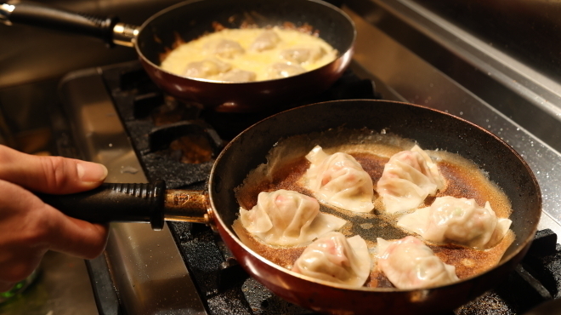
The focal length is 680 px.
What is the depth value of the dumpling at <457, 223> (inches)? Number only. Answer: 18.8
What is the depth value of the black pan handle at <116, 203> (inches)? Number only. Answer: 18.3
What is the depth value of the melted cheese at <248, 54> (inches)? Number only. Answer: 28.6
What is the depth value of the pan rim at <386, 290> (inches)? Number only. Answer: 15.6
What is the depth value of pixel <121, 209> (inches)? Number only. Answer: 18.4
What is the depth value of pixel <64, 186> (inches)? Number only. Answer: 18.2
